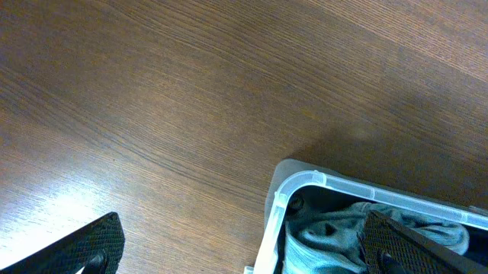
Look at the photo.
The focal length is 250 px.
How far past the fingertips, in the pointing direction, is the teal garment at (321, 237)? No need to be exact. 9 cm.
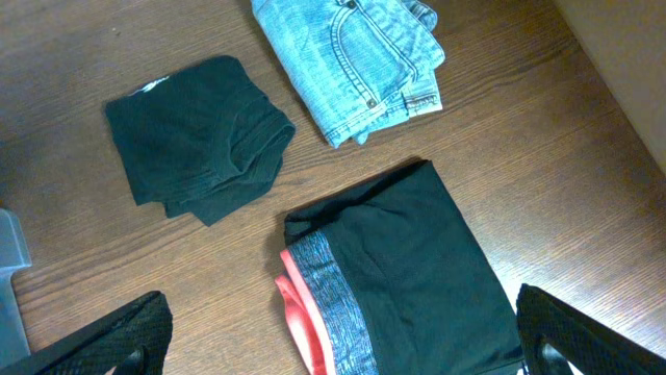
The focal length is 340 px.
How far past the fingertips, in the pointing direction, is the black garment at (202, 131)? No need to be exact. 26 cm.
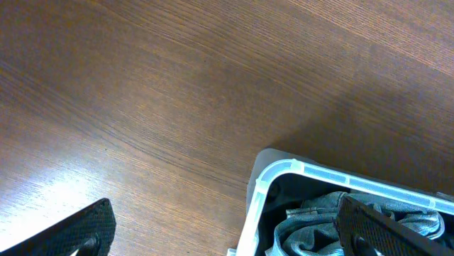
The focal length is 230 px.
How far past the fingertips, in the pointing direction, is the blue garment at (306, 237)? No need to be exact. 7 cm.
